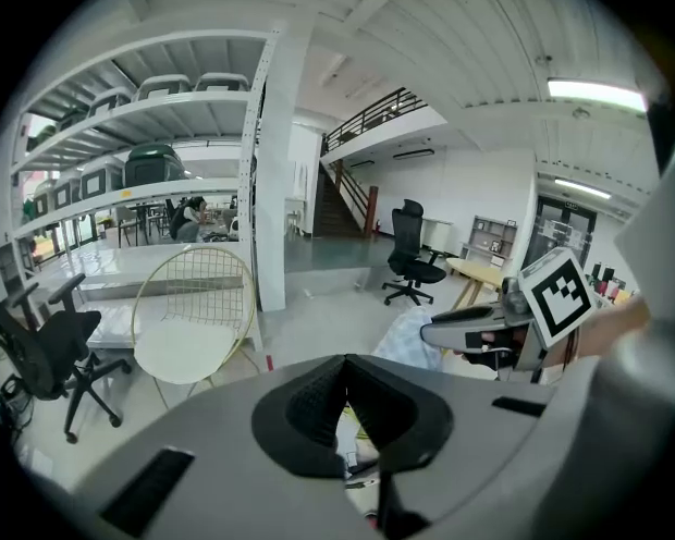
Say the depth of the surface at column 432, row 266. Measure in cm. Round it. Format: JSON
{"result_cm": 174}
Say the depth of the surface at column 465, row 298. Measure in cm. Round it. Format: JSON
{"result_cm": 199}
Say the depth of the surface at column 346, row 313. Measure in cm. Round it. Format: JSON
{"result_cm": 153}
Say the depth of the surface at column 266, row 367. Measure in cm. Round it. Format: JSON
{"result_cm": 88}
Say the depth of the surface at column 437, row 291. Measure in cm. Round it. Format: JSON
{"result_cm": 218}
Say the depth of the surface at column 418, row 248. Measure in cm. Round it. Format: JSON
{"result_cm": 186}
